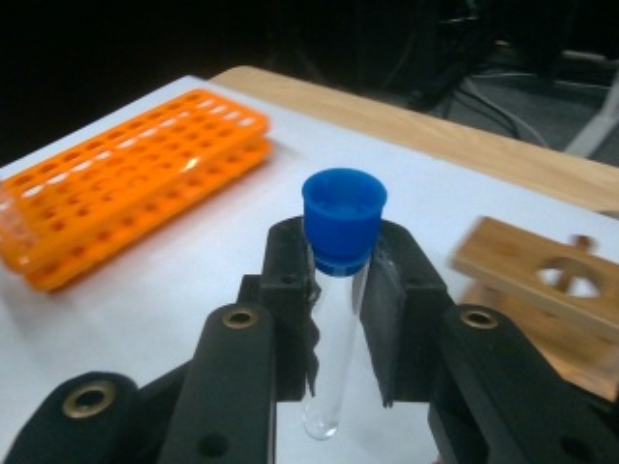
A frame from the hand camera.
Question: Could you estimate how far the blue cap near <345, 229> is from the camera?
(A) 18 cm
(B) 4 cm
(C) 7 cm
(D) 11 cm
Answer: (C) 7 cm

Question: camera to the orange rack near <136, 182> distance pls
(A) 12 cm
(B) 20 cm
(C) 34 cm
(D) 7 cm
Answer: (C) 34 cm

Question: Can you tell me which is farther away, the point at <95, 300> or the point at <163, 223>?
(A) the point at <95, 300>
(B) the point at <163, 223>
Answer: (B) the point at <163, 223>

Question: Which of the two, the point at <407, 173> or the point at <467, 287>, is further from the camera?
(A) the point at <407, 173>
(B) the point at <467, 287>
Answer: (A) the point at <407, 173>

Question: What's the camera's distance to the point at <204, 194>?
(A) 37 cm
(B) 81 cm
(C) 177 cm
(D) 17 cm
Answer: (A) 37 cm

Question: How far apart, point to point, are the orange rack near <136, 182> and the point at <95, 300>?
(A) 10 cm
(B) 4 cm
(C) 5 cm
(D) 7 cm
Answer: (A) 10 cm

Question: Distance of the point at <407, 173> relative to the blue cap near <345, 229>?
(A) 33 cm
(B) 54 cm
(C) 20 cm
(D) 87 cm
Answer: (A) 33 cm

